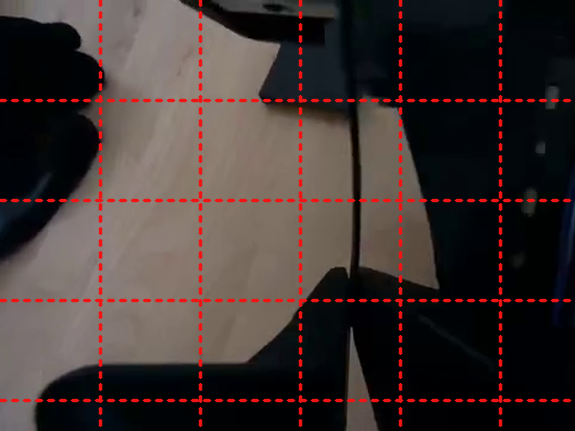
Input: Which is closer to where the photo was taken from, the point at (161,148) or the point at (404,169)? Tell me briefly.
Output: The point at (404,169), I think.
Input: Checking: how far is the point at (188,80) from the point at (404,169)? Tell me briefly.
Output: I'd say 139 millimetres.
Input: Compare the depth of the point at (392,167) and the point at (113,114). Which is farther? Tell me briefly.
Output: The point at (113,114) is further away.
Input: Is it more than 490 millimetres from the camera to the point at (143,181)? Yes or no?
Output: No.
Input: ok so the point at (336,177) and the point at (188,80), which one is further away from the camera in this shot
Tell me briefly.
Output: The more distant is the point at (188,80).
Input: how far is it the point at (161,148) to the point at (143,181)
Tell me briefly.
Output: Somewhere around 21 millimetres.
